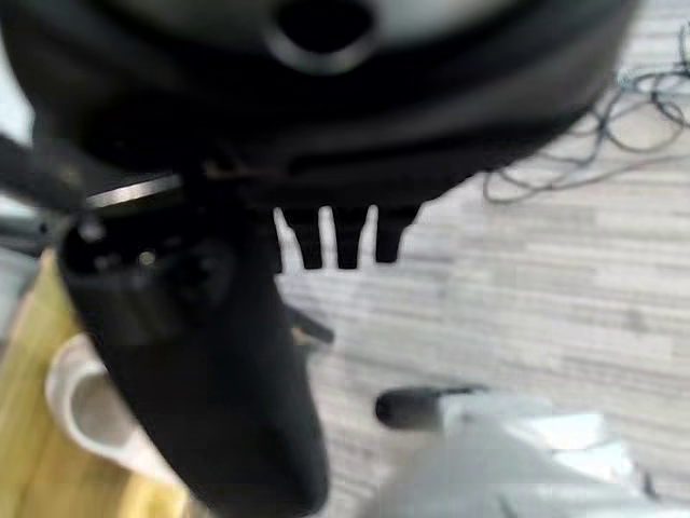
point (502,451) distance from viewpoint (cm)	16.1
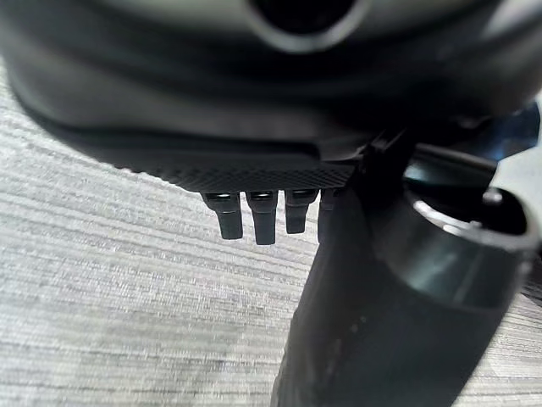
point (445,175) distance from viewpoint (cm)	6.2
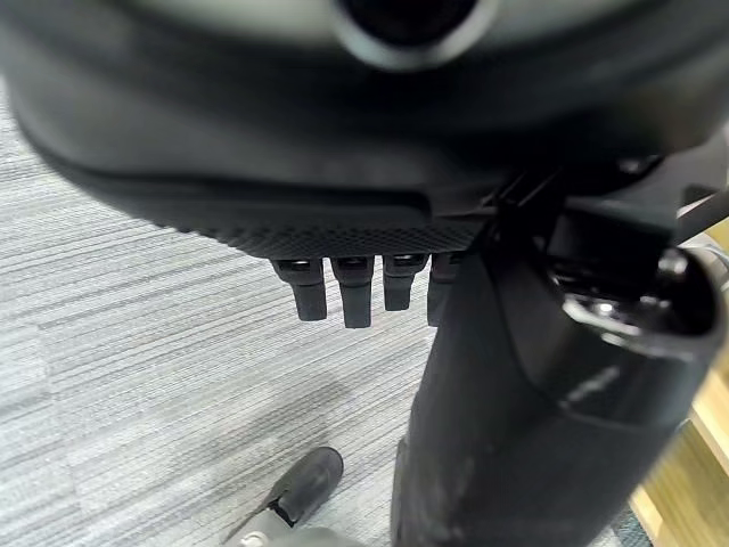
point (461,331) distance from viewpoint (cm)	6.6
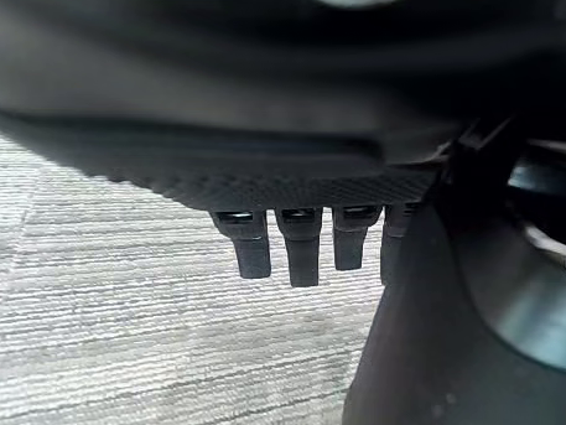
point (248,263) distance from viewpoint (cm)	16.7
